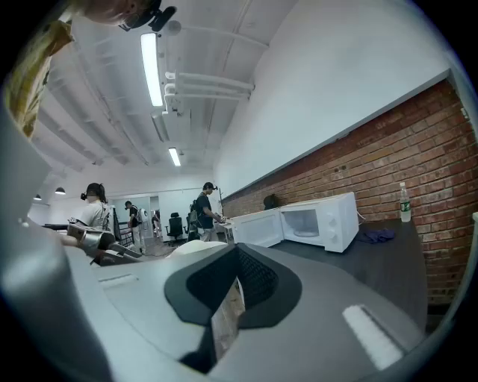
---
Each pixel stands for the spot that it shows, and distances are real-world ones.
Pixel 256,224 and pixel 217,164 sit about 13.9 feet from each other.
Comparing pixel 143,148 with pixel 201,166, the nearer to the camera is pixel 143,148.
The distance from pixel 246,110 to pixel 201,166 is 12.1 feet.
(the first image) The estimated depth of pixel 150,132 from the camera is 8.7 feet.
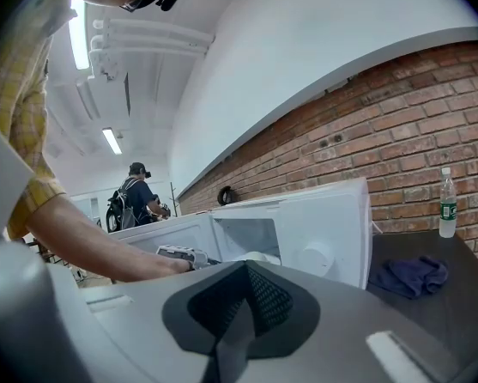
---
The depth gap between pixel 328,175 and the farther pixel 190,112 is 3.8 feet.
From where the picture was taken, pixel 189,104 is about 5.6 feet away.
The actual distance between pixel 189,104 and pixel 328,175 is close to 6.7 feet.
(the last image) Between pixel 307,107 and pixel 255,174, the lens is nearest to pixel 307,107.
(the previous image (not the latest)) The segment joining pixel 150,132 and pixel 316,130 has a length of 13.1 feet.
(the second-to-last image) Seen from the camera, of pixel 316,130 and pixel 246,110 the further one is pixel 246,110.
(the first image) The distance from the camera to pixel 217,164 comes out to 15.2 feet.
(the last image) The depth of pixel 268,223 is 1.9 feet.
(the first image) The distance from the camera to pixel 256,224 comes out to 2.3 feet.
